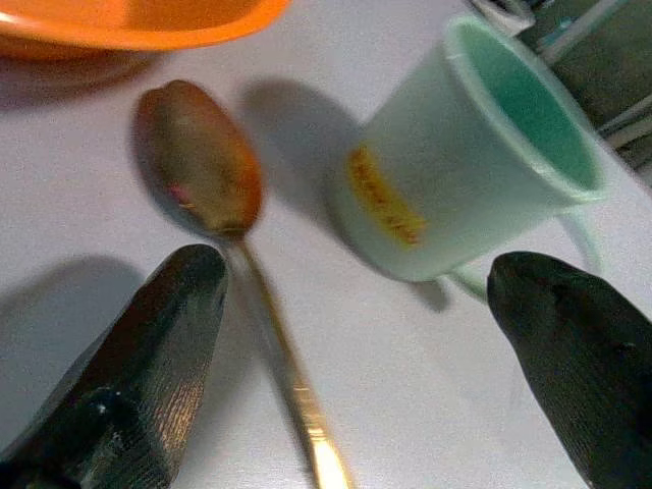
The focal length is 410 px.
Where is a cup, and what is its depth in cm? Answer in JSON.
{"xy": [459, 162], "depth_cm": 12.1}
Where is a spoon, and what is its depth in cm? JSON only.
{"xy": [219, 219], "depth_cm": 12.8}
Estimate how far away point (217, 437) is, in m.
0.10
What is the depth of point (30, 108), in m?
0.12
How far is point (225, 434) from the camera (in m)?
0.10
